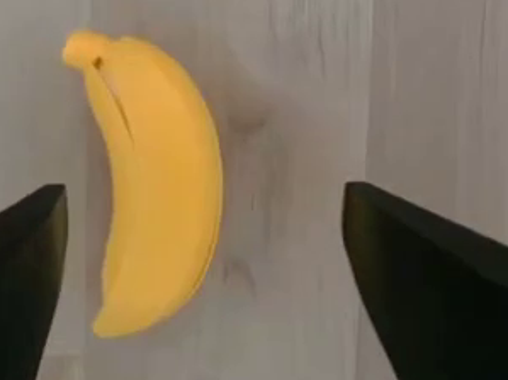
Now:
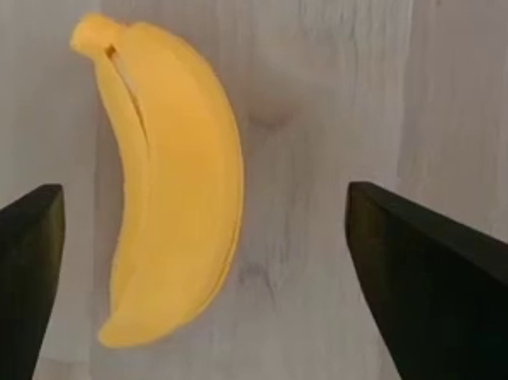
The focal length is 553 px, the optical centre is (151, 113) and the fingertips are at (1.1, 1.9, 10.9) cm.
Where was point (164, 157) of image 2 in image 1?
[149, 158]
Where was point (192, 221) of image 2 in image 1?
[176, 216]
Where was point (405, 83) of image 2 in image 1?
[369, 87]
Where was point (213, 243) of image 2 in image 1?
[195, 236]
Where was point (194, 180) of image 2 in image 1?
[176, 178]
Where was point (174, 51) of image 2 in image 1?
[156, 62]
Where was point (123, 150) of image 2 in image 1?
[111, 153]
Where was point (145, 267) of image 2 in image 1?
[133, 259]
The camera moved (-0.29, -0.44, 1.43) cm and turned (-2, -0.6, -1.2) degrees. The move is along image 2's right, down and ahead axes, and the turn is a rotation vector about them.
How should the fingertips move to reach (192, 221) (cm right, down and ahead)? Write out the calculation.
Same point in image 1: (176, 216)
Lens distortion: small
Corrected for the turn = (176, 216) rotated by (2, 0.6, 1.2) degrees = (180, 197)
Disparity in y = 197 - 221 = -24 px
Pixels from centre = 197 - 113 = 84 px
Depth = (focal length * move down - pixels from centre * move ahead) / disparity = (553 * (-0.44) - 84 * 1.43) / (-24) = (-243.32 - 120.12) / (-24) = -363.44 / (-24) = 15.1 cm
Right of the camera = (x - centre x) * depth / focal length = (192 - 151) * 15.1 / 553 = 1.1 cm
Down from the camera = (y - centre y) * depth / focal length = (221 - 113) * 15.1 / 553 = 2.9 cm
Offset = (right, down, depth) - fingertips = (1.1, 2.9, 15.1) - (1.1, 1.9, 10.9) = (0.0, 1.0, 4.2) cm
Is that point where the fingertips would close? no
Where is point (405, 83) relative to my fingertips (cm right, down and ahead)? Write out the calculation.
Same point in image 1: (369, 87)
Lens distortion: small
Corrected for the turn = (369, 87) rotated by (2, 0.6, 1.2) degrees = (377, 72)
Disparity in x = 377 - 405 = -28 px
Pixels from centre = 377 - 151 = 226 px
Depth = (focal length * move right - pixels from centre * move ahead) / disparity = (553 * (-0.29) - 226 * 1.43) / (-28) = (-160.37 - 323.18) / (-28) = -483.55 / (-28) = 17.3 cm
Right of the camera = (x - centre x) * depth / focal length = (405 - 151) * 17.3 / 553 = 7.9 cm
Down from the camera = (y - centre y) * depth / focal length = (83 - 113) * 17.3 / 553 = -0.9 cm
Offset = (right, down, depth) - fingertips = (7.9, -0.9, 17.3) - (1.1, 1.9, 10.9) = (6.8, -2.8, 6.4) cm
Is that point where the fingertips would close? no
